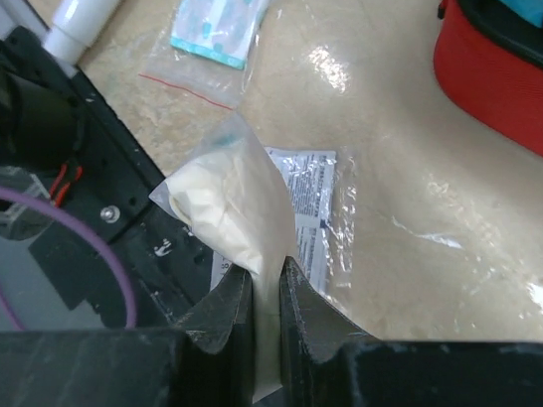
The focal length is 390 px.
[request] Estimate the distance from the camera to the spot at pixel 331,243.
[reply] 26.4cm
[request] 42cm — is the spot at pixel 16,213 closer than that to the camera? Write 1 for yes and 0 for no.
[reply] 1
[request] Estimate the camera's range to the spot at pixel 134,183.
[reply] 29.3cm
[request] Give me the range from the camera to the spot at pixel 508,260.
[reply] 23.7cm
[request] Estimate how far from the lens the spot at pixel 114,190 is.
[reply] 29.6cm
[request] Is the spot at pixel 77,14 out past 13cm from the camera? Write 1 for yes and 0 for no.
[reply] 1
